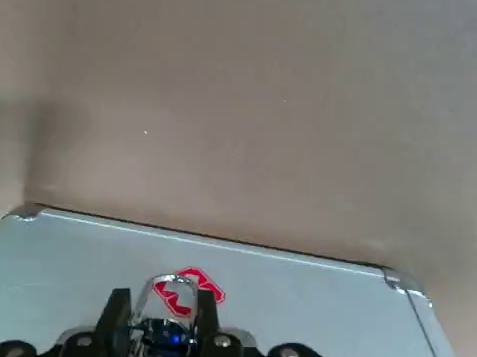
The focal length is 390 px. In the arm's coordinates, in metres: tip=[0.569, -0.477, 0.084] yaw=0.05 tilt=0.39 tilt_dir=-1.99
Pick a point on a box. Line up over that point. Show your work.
Box: pixel (284, 289)
Where the gripper would land: (165, 310)
Gap right in the picture ≈ 0.050 m
Gap up in the picture ≈ -0.024 m, after correcting for the viewing angle (in raw pixels, the point is above the landing spot)
Picture right, in the arm's axes = (cos(yaw), sin(yaw)) = (cos(0.05), sin(0.05)) = (0.999, 0.050)
Picture up, in the arm's axes = (-sin(yaw), cos(yaw)) = (-0.050, 0.999)
Move = gap right · picture right + gap up · picture up = 0.050 · (0.999, 0.050) + (-0.024) · (-0.050, 0.999) = (0.051, -0.021) m
Goal = tip + move = (0.569, -0.477) + (0.051, -0.021) = (0.620, -0.498) m
Distance to move = √(0.051² + (-0.021)²) = 0.055 m
Already lined up (within 0.02 m)? 0.055 ≥ 0.02, so no
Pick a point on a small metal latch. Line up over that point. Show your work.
Small metal latch: pixel (163, 311)
Where the gripper would land: (165, 310)
Gap right in the picture ≈ -0.006 m
Gap up in the picture ≈ -0.017 m
Picture right, in the arm's axes = (cos(yaw), sin(yaw)) = (cos(0.05), sin(0.05)) = (0.999, 0.050)
Picture up, in the arm's axes = (-sin(yaw), cos(yaw)) = (-0.050, 0.999)
Move = gap right · picture right + gap up · picture up = -0.006 · (0.999, 0.050) + (-0.017) · (-0.050, 0.999) = (-0.005, -0.017) m
Goal = tip + move = (0.569, -0.477) + (-0.005, -0.017) = (0.564, -0.494) m
Distance to move = √((-0.005)² + (-0.017)²) = 0.018 m
Already lined up (within 0.02 m)? 0.018 < 0.02, so yes
